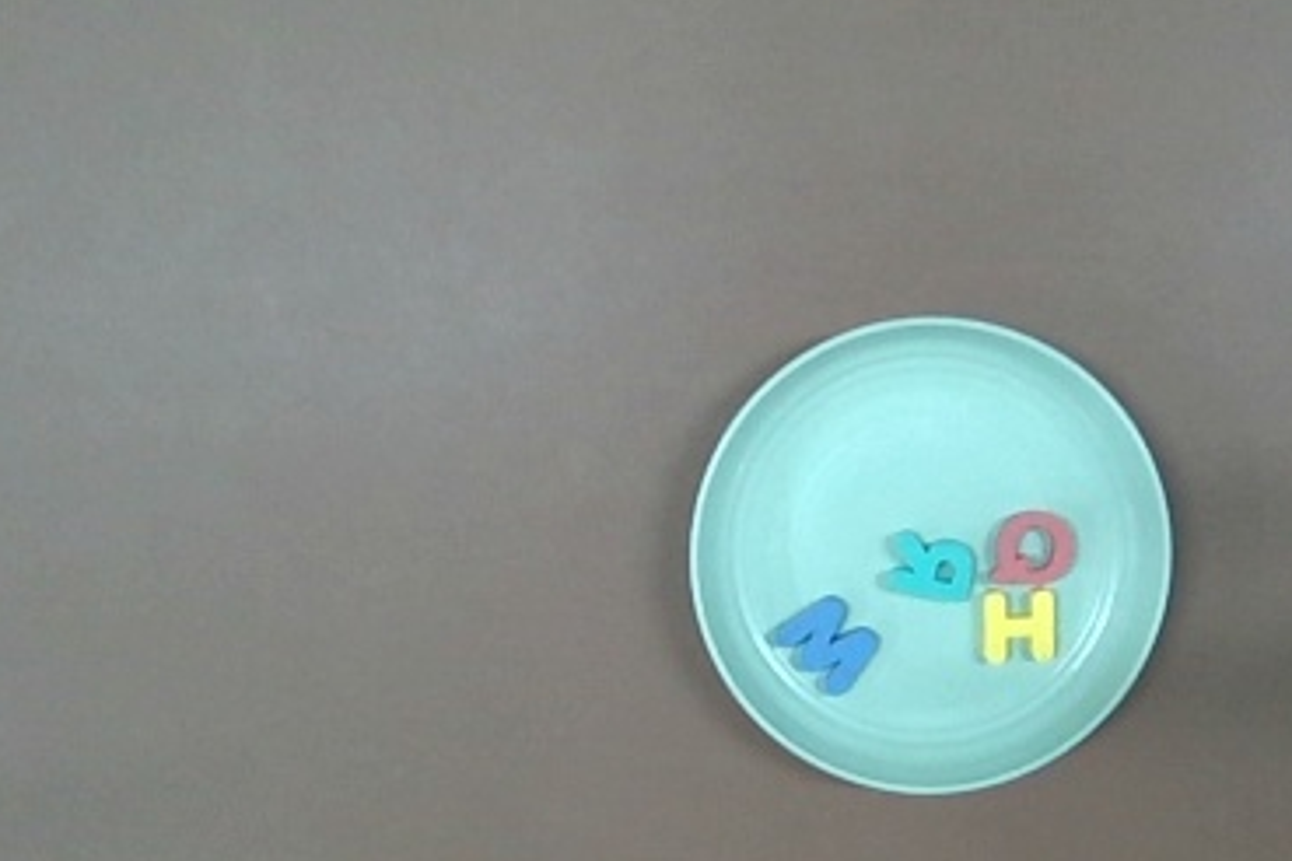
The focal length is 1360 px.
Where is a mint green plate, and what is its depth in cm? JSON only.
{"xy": [936, 428], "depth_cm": 57.4}
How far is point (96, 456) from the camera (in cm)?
57.5
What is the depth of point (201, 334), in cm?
56.9
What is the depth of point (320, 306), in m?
0.57
